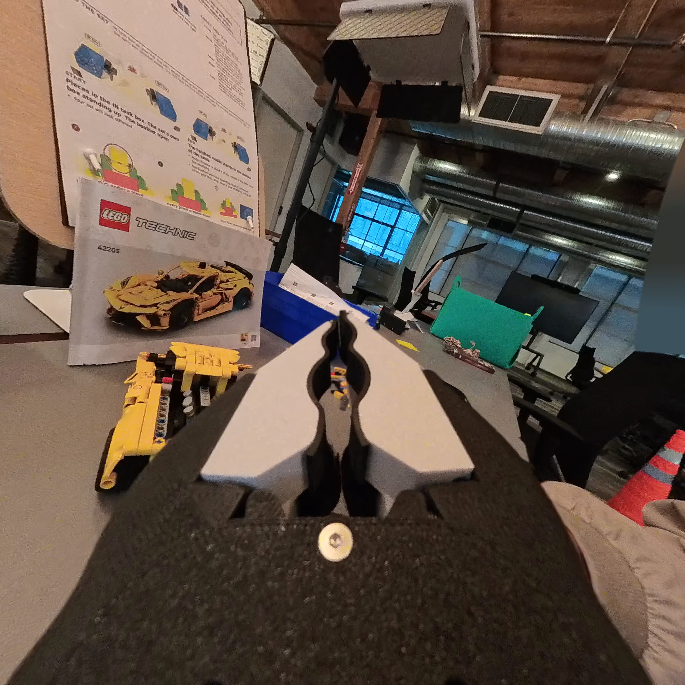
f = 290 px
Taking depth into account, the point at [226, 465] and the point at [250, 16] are 513.3 cm apart.
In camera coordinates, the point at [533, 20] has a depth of 262.0 cm.
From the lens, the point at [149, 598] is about 4.3 cm away.
